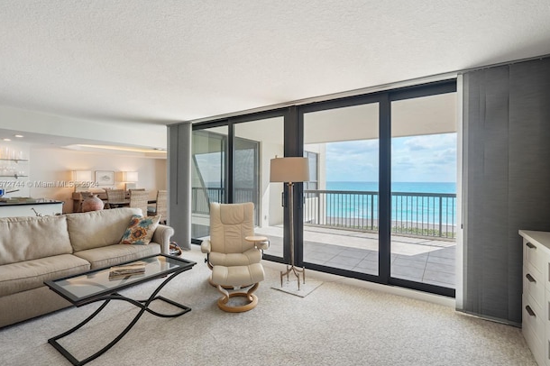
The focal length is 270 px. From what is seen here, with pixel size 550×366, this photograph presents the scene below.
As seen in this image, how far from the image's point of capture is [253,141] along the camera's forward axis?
4.92 m

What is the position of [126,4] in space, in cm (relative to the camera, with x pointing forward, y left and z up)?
(167, 91, 110)

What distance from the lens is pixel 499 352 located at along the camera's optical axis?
2.07m

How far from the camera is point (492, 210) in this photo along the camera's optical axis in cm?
255

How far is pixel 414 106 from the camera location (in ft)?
13.2

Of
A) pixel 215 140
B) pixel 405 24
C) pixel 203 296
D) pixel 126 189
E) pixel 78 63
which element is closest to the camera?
pixel 405 24

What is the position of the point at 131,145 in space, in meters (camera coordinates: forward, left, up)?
(5.95, 3.16, 0.82)

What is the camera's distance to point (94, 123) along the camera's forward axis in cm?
511

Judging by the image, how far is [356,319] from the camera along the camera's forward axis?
2537 millimetres

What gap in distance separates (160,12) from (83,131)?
4219mm

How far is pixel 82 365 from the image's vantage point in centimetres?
185

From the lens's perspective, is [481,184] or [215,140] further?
[215,140]

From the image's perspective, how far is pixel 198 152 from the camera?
523 cm

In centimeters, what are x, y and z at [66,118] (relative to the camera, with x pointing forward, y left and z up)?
(471, 364, 112)

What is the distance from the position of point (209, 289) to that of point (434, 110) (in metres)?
4.09

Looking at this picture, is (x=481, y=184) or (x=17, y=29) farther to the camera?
(x=481, y=184)

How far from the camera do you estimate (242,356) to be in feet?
6.51

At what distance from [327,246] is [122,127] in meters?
4.74

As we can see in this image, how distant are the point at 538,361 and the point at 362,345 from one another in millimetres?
1174

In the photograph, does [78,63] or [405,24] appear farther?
[78,63]

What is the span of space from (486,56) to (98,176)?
10038 millimetres

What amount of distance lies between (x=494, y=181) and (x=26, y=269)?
438cm

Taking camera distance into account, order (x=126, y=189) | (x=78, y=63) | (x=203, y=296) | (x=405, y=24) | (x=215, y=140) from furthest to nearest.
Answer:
(x=126, y=189) → (x=215, y=140) → (x=203, y=296) → (x=78, y=63) → (x=405, y=24)
